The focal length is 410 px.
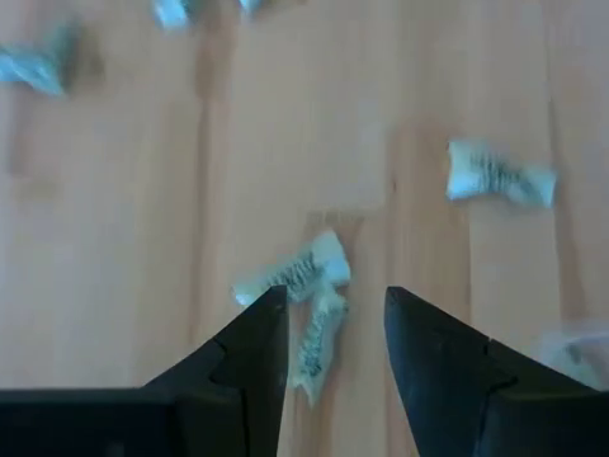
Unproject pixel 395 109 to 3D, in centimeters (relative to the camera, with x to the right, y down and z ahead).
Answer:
(5.0, -6.5, 22.6)

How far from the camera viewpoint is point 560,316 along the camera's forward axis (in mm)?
201

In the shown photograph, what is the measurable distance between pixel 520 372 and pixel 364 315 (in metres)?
0.147

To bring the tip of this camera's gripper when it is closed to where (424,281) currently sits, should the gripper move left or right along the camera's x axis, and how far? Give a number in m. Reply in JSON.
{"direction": "right", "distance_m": 0.052}

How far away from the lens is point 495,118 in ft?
0.726

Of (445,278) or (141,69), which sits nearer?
(445,278)

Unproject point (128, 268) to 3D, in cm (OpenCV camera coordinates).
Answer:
(-9.5, 2.2, 22.0)

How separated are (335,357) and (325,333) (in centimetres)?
1.5

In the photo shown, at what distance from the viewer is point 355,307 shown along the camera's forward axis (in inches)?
8.21

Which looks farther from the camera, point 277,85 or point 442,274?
point 277,85

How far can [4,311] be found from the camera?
22.0 centimetres

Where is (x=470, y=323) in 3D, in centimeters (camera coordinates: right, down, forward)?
(8.2, 4.7, 20.4)

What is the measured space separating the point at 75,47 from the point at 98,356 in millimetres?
182

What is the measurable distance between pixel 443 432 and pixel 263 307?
1.67 inches

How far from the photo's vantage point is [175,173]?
228 mm

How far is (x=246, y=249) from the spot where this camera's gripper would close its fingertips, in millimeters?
115

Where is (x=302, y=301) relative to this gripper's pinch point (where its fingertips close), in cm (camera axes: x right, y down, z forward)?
(-1.0, 1.7, 9.9)

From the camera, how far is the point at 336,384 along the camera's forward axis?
0.203 meters

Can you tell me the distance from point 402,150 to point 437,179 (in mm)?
24

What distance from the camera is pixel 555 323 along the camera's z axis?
20.1cm

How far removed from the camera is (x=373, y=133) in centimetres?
22.4

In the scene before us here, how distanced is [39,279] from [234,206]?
11.4 cm

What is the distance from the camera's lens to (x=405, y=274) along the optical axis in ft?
0.689

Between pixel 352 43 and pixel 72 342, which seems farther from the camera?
pixel 352 43

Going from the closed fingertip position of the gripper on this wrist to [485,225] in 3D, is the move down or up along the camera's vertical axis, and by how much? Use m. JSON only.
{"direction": "up", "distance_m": 0.022}
